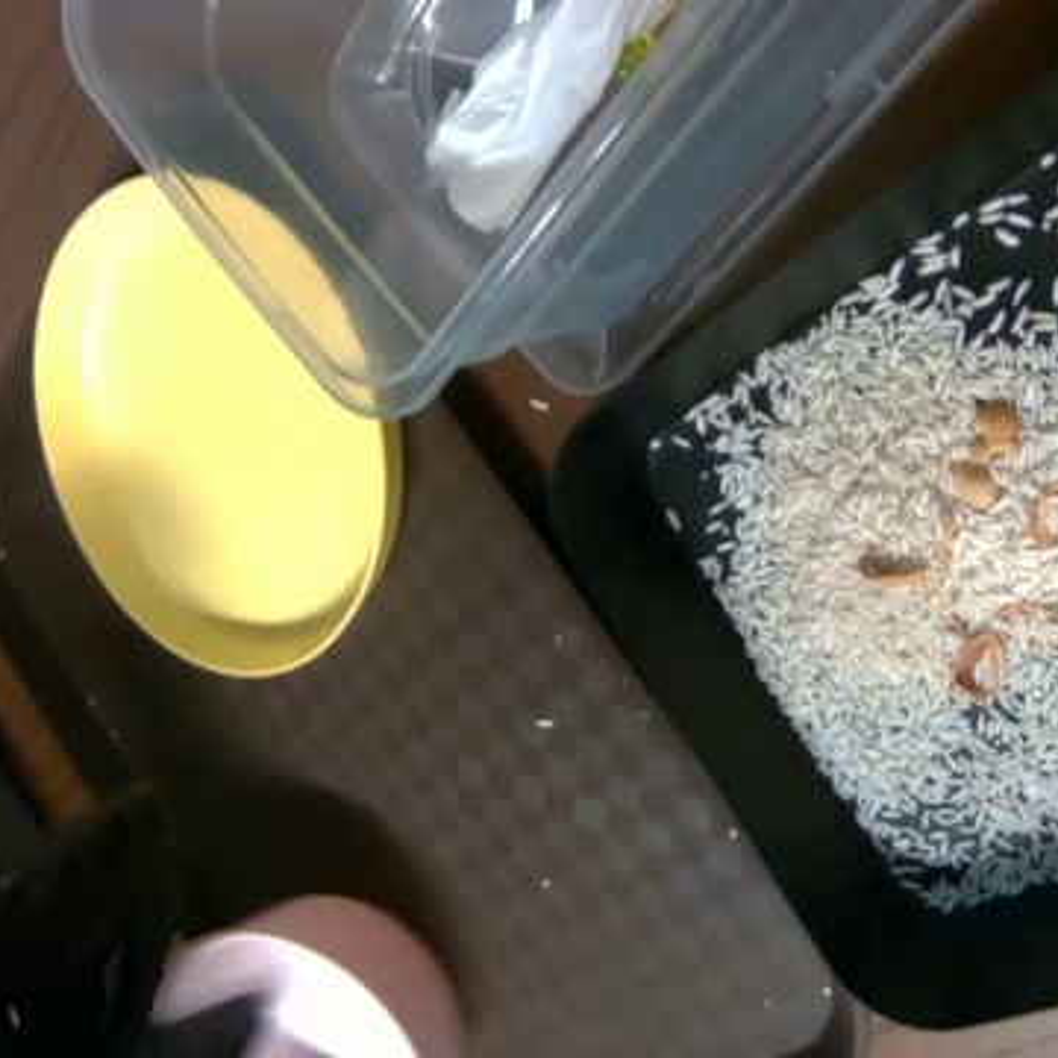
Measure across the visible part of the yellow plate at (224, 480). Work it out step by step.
True span ≈ 17.4 cm
Edge pixels: (42, 298), (352, 612)
Span in the image = sqrt((352 - 42)^2 + (612 - 298)^2) = 441 px
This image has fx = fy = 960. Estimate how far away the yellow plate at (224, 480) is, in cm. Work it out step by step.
Distance = focal length * true span / span in the image = 960 * 17.4 / 441 = 37.9 cm
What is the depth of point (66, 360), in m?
0.380
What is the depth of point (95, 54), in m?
0.214
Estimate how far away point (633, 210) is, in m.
0.212
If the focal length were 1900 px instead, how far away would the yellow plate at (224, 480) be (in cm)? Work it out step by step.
Distance = focal length * true span / span in the image = 1900 * 17.4 / 441 = 75.0 cm
